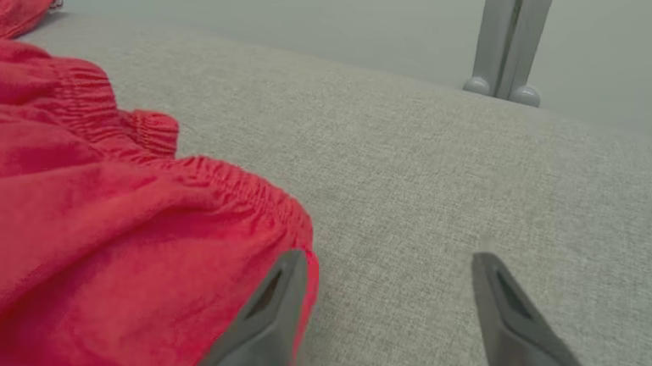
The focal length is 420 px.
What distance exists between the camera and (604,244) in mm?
184

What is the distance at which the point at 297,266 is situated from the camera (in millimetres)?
99

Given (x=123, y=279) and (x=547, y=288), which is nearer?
(x=123, y=279)

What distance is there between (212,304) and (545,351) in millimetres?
86

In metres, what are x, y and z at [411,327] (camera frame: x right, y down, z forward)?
(0.034, 0.057, 0.158)

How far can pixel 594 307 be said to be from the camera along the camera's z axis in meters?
0.158

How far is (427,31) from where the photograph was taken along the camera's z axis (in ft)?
1.913

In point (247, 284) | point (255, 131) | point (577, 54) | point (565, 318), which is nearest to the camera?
point (247, 284)

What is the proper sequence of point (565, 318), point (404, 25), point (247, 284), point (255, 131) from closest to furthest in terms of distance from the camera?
point (247, 284)
point (565, 318)
point (255, 131)
point (404, 25)

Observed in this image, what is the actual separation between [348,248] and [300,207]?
4.0 centimetres

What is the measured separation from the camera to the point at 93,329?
105 mm

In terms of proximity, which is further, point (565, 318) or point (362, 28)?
point (362, 28)

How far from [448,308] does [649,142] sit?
0.207 metres

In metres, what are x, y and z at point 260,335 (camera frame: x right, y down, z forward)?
(-0.012, 0.029, 0.078)

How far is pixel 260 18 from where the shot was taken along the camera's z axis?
70.1 cm

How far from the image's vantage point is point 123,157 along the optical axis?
15.6 cm

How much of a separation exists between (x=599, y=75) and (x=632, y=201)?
378 millimetres

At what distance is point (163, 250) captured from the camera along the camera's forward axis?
0.120 meters

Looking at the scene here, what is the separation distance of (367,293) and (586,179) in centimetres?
14.7

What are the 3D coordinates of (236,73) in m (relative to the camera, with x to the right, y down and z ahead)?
(-0.066, -0.082, 0.336)

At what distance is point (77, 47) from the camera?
1.275 ft

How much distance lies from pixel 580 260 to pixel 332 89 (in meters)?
0.203

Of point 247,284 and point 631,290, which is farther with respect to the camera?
point 631,290
